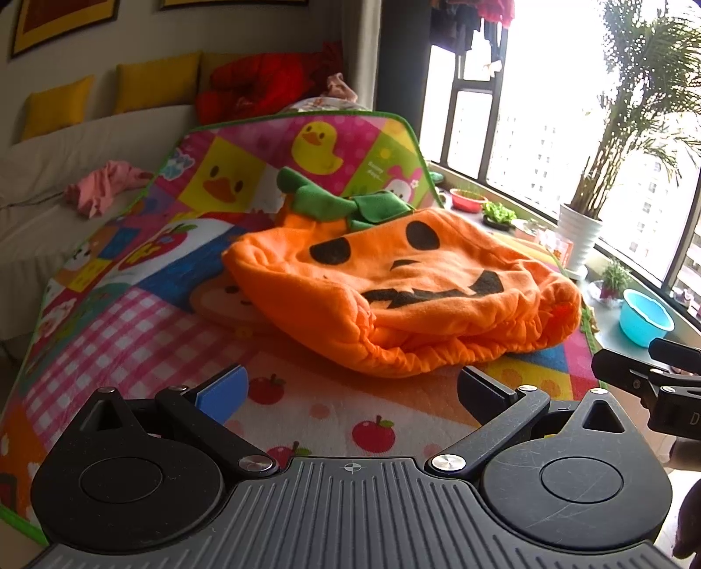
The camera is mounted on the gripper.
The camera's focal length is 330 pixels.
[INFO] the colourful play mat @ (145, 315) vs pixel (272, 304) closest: Pixel (272, 304)
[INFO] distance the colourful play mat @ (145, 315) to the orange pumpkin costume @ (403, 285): 25.8 cm
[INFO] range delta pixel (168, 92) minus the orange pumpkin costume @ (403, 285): 71.5 cm
